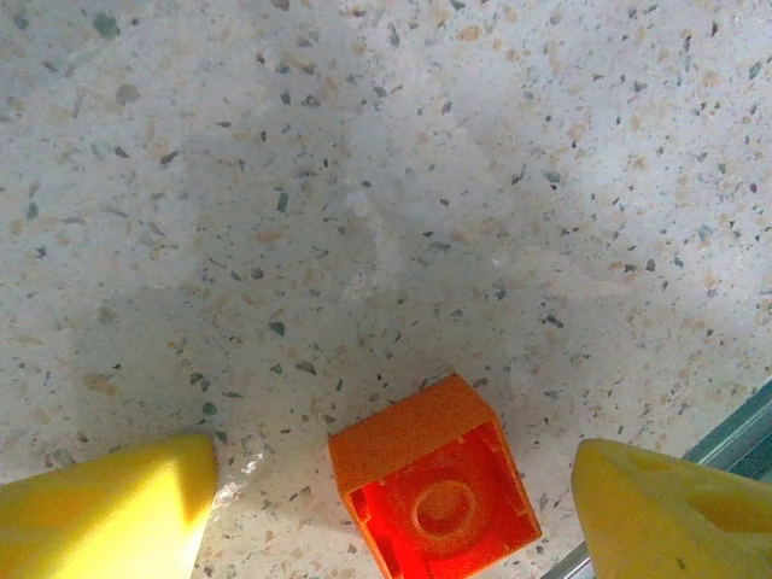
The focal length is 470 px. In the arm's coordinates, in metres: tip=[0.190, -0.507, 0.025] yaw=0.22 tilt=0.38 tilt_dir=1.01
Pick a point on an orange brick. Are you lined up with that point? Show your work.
Orange brick: pixel (434, 495)
Going straight down, the gripper lands at: (392, 461)
Error right in the picture ≈ 0.007 m
Error up in the picture ≈ -0.005 m
Picture right, in the arm's axes = (cos(yaw), sin(yaw)) = (cos(0.22), sin(0.22)) = (0.976, 0.218)
Picture up, in the arm's axes = (-sin(yaw), cos(yaw)) = (-0.218, 0.976)
Move = error right · picture right + error up · picture up = 0.007 · (0.976, 0.218) + (-0.005) · (-0.218, 0.976) = (0.008, -0.003) m
Goal = tip + move = (0.190, -0.507) + (0.008, -0.003) = (0.198, -0.510) m
Length of the move = √(0.008² + (-0.003)²) = 0.009 m
Lined up (within 0.02 m)? 0.009 < 0.02, so yes
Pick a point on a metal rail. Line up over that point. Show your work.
Metal rail: pixel (736, 427)
Going straight down, the gripper lands at: (392, 461)
Error right in the picture ≈ 0.100 m
Error up in the picture ≈ -0.011 m (measured in the arm's xy plane; from this camera angle, the point appears above the landing spot)
Picture right, in the arm's axes = (cos(yaw), sin(yaw)) = (cos(0.22), sin(0.22)) = (0.976, 0.218)
Picture up, in the arm's axes = (-sin(yaw), cos(yaw)) = (-0.218, 0.976)
Move = error right · picture right + error up · picture up = 0.100 · (0.976, 0.218) + (-0.011) · (-0.218, 0.976) = (0.100, 0.011) m
Goal = tip + move = (0.190, -0.507) + (0.100, 0.011) = (0.290, -0.496) m
Length of the move = √(0.100² + 0.011²) = 0.101 m
Lined up already (within 0.02 m)? 0.101 ≥ 0.02, so no
